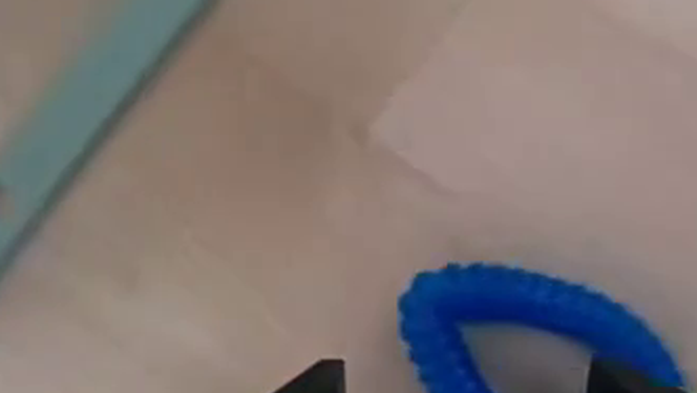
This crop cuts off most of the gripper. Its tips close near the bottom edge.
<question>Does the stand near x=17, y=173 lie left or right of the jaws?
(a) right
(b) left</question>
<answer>b</answer>
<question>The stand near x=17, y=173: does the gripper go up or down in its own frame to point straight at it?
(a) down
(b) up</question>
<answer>b</answer>
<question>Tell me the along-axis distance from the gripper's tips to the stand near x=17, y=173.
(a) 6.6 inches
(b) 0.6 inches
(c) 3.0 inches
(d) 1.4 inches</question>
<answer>d</answer>
